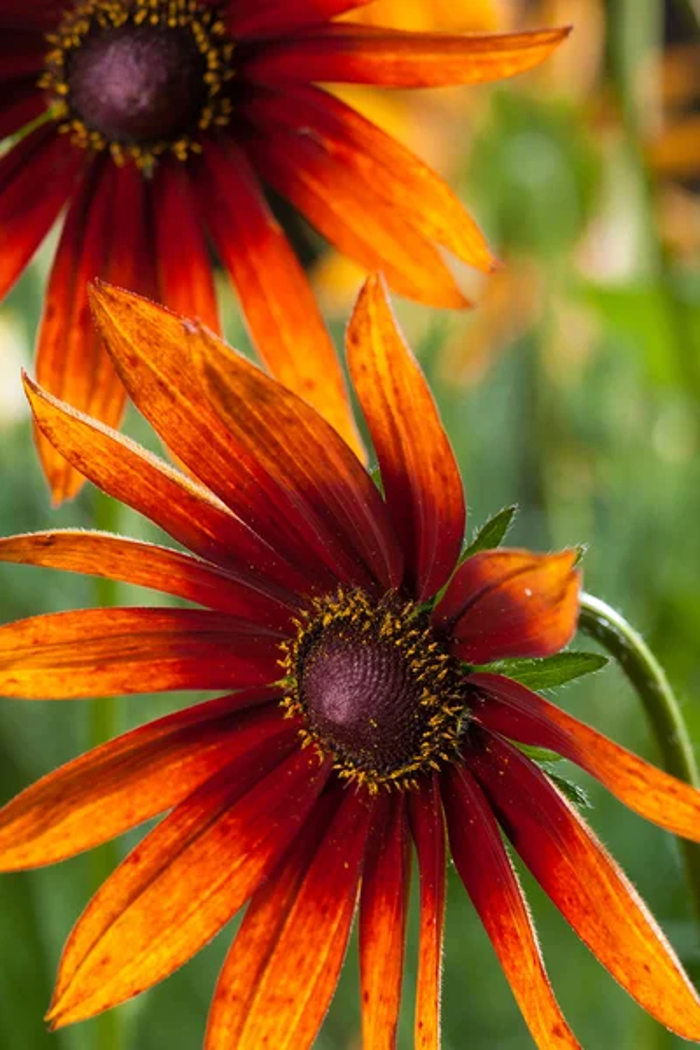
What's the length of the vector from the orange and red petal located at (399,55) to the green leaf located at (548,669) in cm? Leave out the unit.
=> 6.8
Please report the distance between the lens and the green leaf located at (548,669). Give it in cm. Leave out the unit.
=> 23.5
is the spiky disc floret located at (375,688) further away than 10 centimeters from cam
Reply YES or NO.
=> YES
